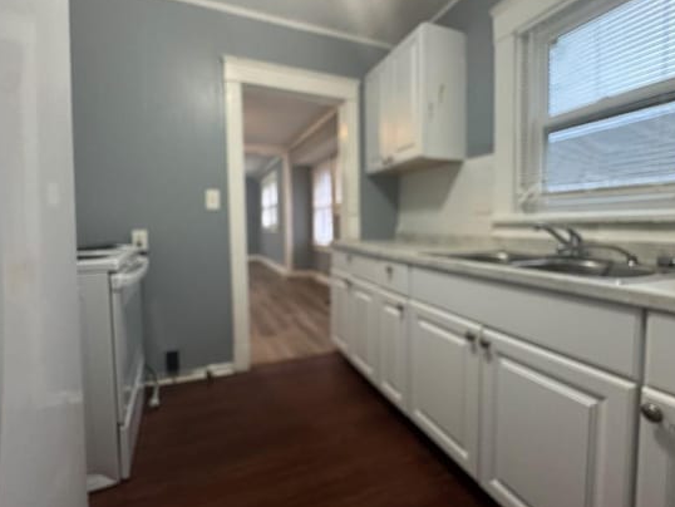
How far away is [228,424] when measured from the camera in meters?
1.77

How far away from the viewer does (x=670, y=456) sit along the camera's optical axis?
685 millimetres

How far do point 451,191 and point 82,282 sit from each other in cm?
191

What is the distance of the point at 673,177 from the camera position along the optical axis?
1170 millimetres

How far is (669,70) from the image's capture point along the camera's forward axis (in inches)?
45.7

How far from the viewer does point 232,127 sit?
7.27ft

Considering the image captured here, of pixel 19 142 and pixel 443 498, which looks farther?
pixel 443 498

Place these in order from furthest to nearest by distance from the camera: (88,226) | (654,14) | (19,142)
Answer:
1. (88,226)
2. (654,14)
3. (19,142)

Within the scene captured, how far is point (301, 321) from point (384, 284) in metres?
1.88

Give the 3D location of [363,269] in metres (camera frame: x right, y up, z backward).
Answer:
(0.15, -0.09, -2.03)

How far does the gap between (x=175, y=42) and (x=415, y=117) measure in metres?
1.48

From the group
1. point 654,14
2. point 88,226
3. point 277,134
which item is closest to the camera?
point 654,14

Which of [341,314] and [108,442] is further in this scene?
[341,314]

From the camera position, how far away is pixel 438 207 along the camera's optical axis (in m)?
2.29

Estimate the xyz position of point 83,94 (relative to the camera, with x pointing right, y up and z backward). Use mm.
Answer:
(-1363, 856, -1922)

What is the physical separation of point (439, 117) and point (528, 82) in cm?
47

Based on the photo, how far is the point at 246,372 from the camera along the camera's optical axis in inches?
93.2

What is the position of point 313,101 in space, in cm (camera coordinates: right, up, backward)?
(-17, 110, -252)

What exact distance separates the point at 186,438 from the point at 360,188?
1861 millimetres

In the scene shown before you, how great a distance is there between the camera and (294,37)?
2.33 meters

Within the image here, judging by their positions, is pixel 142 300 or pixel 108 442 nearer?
pixel 108 442

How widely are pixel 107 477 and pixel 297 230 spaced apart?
209 inches

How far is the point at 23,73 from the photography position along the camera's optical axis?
18.2 inches
